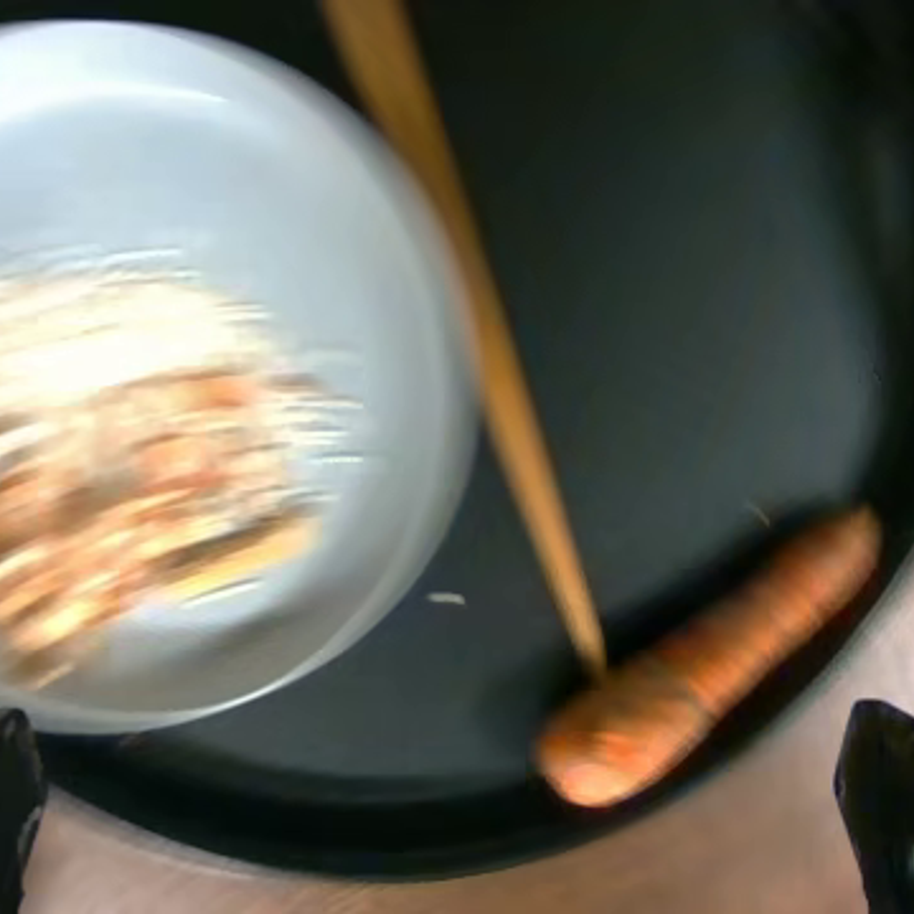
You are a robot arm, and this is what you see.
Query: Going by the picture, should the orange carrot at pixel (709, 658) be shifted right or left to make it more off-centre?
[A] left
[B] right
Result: B
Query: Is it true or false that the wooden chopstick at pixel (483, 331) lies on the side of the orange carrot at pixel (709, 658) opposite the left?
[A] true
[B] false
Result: B
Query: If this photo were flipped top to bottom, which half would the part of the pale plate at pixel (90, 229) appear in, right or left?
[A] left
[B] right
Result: A
